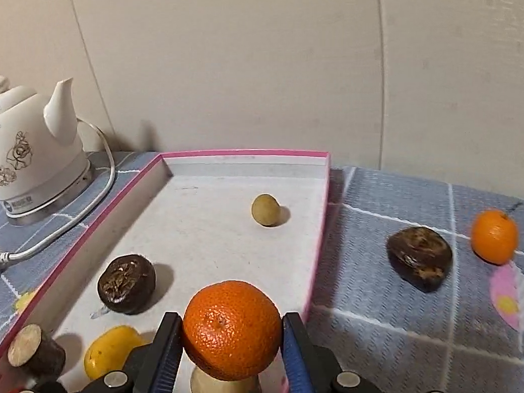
Sliding the orange seen at (233, 325) away from the dark fruit seen at (126, 284)? Push it left or right, as the camera sees it? Answer: right
If the dark fruit seen at (126, 284) rolls and bumps the orange seen at (233, 325), does the orange seen at (233, 325) get pushed left or right as the camera sees it? Answer: right
Rebuilding this photo as paper cutout layers, should the orange seen at (233, 325) be placed in front of the dark fruit seen at (126, 284)? Answer: yes
